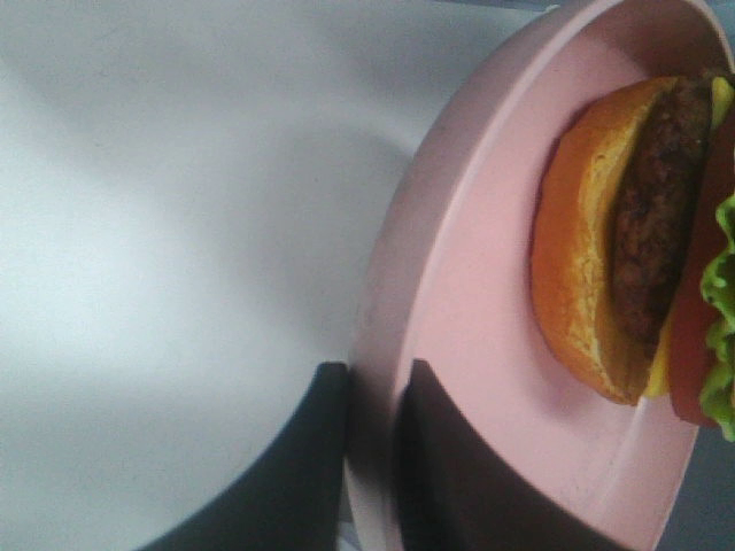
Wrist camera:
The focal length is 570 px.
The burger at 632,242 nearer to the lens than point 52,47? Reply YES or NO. YES
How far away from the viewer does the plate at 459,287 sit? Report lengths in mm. 149
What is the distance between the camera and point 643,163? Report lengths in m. 0.153
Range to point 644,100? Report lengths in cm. 15.7
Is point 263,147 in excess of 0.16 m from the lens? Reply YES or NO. YES
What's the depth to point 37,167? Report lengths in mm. 192
